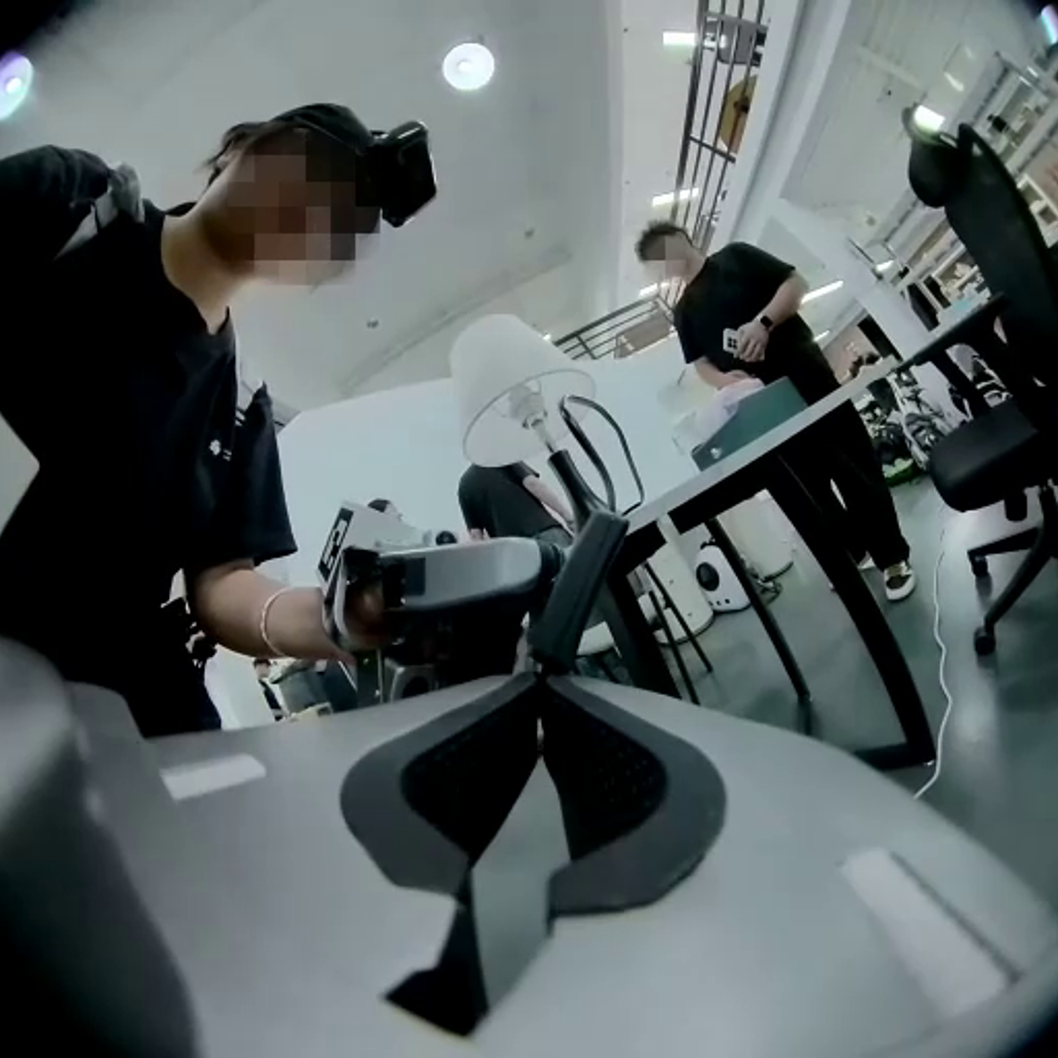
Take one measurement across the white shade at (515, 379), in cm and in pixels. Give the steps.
Real size ≈ 17.7 cm
Endpoints: (463, 445), (546, 342)
Size in pixels = √((546 - 463)² + (445 - 342)²) = 132 px
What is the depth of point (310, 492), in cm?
250.9
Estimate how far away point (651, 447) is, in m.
2.339
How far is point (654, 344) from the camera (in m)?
4.290
